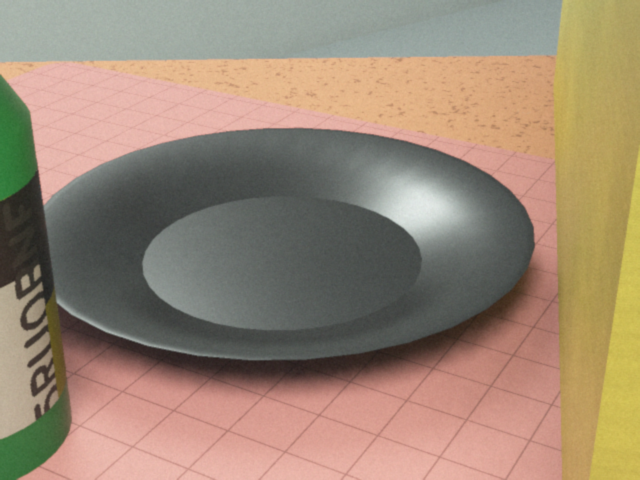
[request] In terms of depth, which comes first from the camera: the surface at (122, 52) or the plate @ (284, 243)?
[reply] the plate @ (284, 243)
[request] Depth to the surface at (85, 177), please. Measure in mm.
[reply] ~414 mm
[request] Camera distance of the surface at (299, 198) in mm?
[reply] ~432 mm
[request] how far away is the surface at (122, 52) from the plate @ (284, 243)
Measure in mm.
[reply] ~2900 mm
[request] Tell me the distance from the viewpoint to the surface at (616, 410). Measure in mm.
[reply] ~207 mm
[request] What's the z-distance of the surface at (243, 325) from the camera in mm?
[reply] ~345 mm
